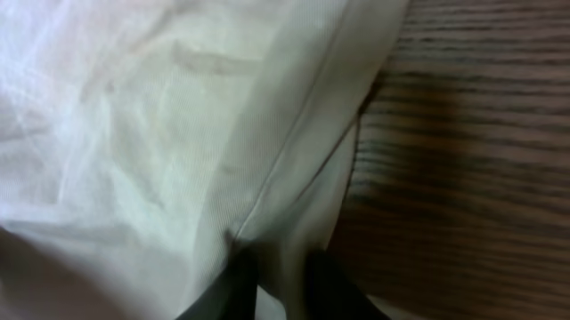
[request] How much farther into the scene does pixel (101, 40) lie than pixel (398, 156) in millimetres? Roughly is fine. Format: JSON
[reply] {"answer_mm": 29}
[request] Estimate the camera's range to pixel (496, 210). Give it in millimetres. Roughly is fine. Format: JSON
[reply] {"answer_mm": 80}
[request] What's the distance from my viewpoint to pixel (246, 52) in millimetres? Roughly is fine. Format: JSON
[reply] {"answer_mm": 91}
